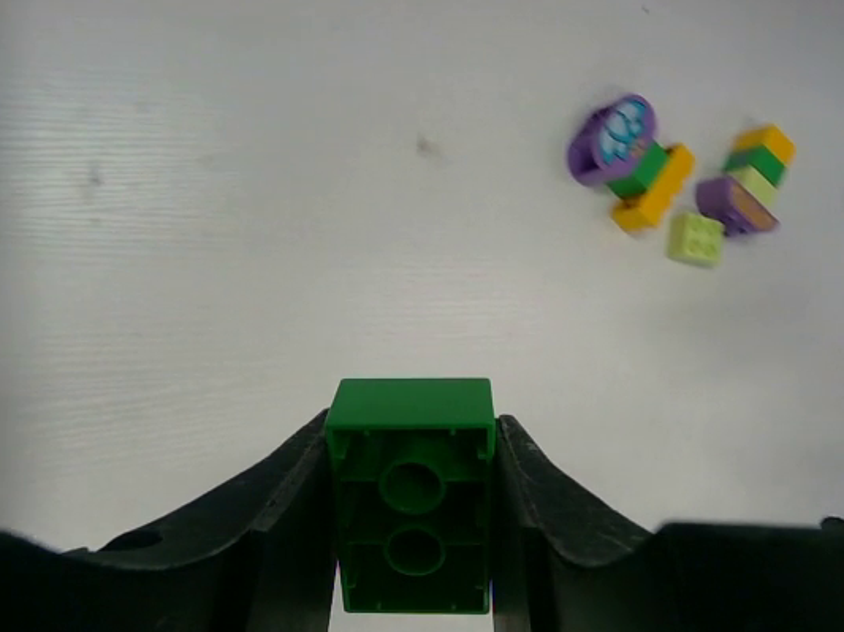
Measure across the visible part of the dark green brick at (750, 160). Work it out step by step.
True size ≈ 4.1 cm
Edge pixels: (730, 154), (784, 170)
Size in the image = √((784 − 730)² + (170 − 154)²) = 56 px
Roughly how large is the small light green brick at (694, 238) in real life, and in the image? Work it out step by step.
True size ≈ 4.3 cm
Edge pixels: (669, 233), (723, 244)
Size in the image = √((723 − 669)² + (244 − 233)²) = 55 px
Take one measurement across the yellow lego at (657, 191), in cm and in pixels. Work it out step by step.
True size ≈ 7.1 cm
Edge pixels: (623, 229), (692, 155)
Size in the image = √((692 − 623)² + (229 − 155)²) = 101 px
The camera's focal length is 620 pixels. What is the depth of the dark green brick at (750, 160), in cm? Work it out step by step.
Depth = focal length × true size / size in the image = 620 × 4.1 / 56 = 45.4 cm
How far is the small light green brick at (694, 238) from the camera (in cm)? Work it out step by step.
Depth = focal length × true size / size in the image = 620 × 4.3 / 55 = 48.5 cm
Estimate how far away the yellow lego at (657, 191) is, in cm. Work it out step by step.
Depth = focal length × true size / size in the image = 620 × 7.1 / 101 = 43.6 cm
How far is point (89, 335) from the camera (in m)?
0.327
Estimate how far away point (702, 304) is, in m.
0.491
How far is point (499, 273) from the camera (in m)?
0.420
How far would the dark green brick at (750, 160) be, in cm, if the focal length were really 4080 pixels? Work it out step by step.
Depth = focal length × true size / size in the image = 4080 × 4.1 / 56 = 298.7 cm
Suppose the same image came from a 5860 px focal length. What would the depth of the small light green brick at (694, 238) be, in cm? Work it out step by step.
Depth = focal length × true size / size in the image = 5860 × 4.3 / 55 = 458.1 cm
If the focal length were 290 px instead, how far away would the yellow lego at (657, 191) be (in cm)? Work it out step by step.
Depth = focal length × true size / size in the image = 290 × 7.1 / 101 = 20.4 cm
